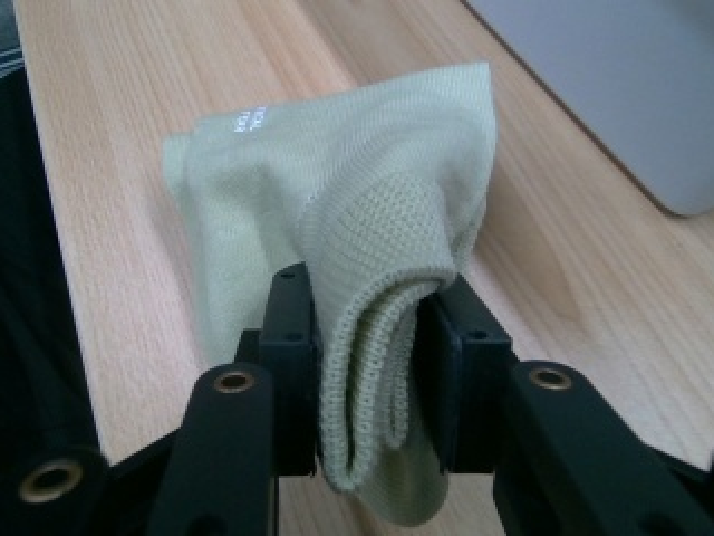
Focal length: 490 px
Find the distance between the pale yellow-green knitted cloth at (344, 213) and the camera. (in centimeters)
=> 8 cm
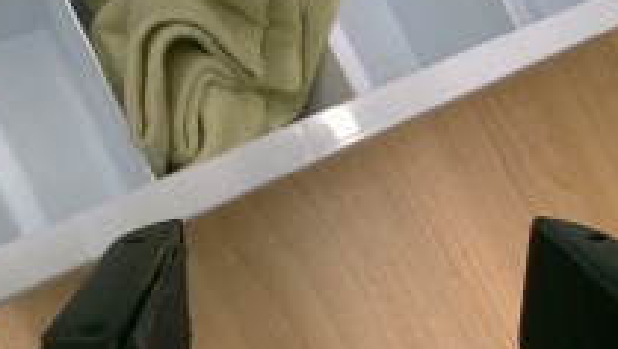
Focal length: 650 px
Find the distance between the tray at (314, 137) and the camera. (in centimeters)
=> 14 cm
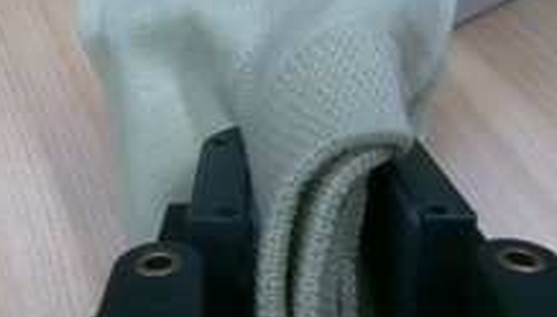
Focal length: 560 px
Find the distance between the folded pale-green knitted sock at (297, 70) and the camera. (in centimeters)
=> 8 cm
